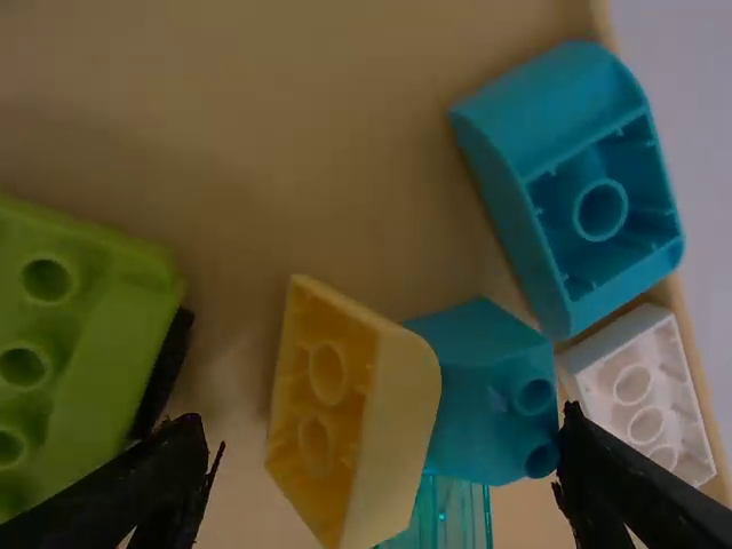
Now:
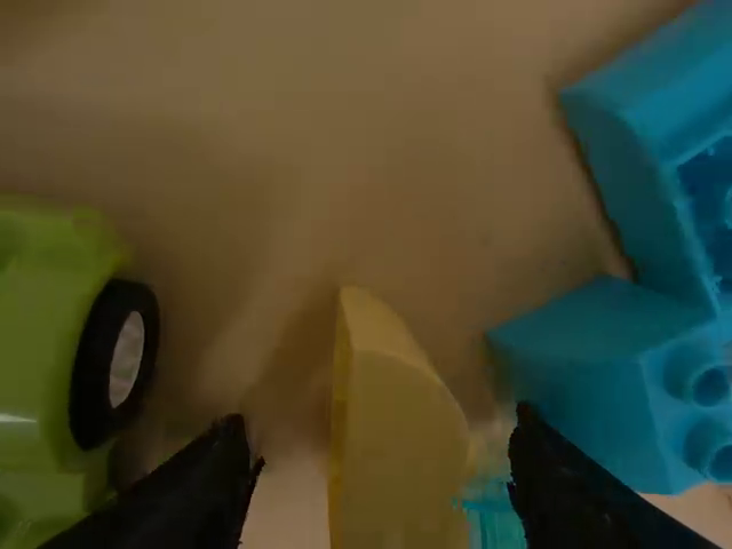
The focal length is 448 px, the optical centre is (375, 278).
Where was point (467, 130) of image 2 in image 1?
[369, 140]
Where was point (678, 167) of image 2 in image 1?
[528, 184]
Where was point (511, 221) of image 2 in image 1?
[407, 219]
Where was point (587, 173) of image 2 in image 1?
[472, 182]
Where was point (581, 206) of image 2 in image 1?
[467, 210]
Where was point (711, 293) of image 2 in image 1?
[556, 286]
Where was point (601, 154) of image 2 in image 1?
[478, 168]
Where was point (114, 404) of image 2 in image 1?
moved
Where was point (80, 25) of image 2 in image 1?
out of view
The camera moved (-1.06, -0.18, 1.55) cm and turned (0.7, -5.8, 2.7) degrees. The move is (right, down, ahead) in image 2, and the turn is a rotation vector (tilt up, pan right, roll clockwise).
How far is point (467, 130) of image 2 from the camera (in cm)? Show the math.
Same point in image 1: (369, 140)
Lens distortion: small
Corrected for the turn = (369, 140) rotated by (-0.7, 5.8, -2.7) degrees = (408, 145)
Disparity in x = 408 - 467 = -59 px
Pixels from centre = 408 - 375 = 33 px
Depth = (focal length * move right - pixels from centre * move ahead) / disparity = (448 * (-1.06) - 33 * 1.55) / (-59) = (-474.88 - 51.15) / (-59) = -526.03 / (-59) = 8.9 cm
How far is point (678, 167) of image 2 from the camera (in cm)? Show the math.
Same point in image 1: (528, 184)
Lens distortion: small
Corrected for the turn = (528, 184) rotated by (-0.7, 5.8, -2.7) degrees = (575, 178)
Disparity in x = 575 - 678 = -103 px
Pixels from centre = 575 - 375 = 200 px
Depth = (focal length * move right - pixels from centre * move ahead) / disparity = (448 * (-1.06) - 200 * 1.55) / (-103) = (-474.88 - 310) / (-103) = -784.88 / (-103) = 7.6 cm
